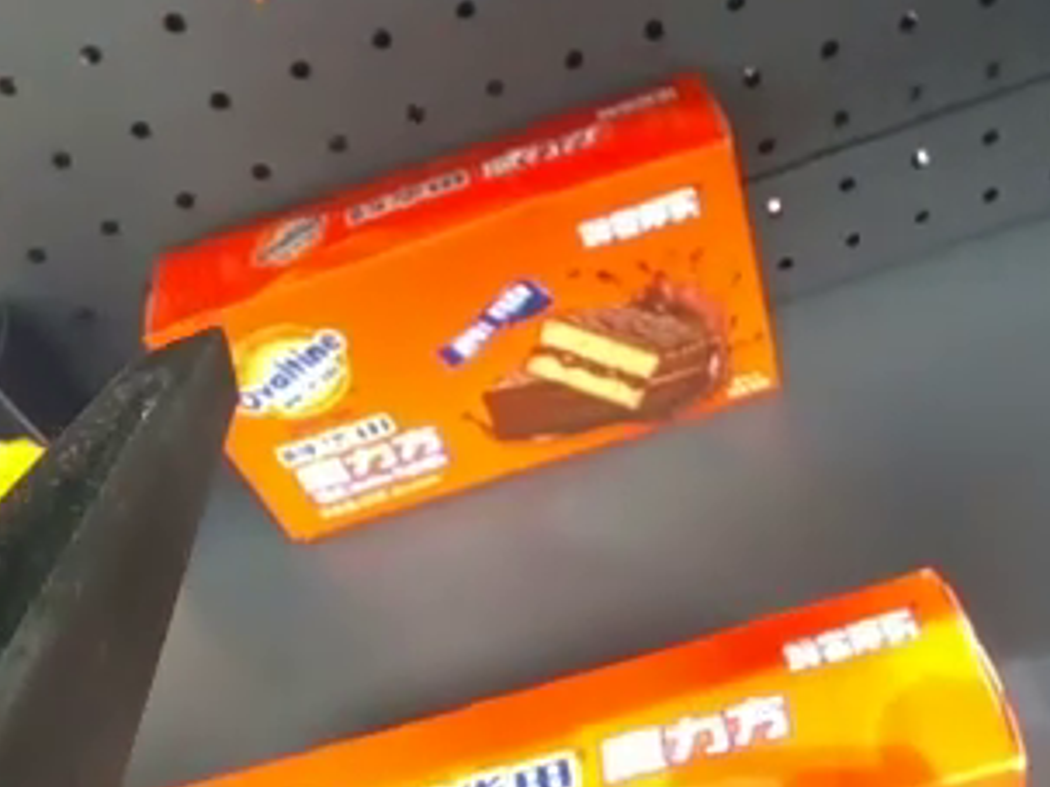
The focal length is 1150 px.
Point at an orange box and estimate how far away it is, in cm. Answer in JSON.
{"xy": [486, 313], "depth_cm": 34.0}
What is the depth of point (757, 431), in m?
0.38
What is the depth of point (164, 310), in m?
0.33
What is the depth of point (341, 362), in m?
0.34
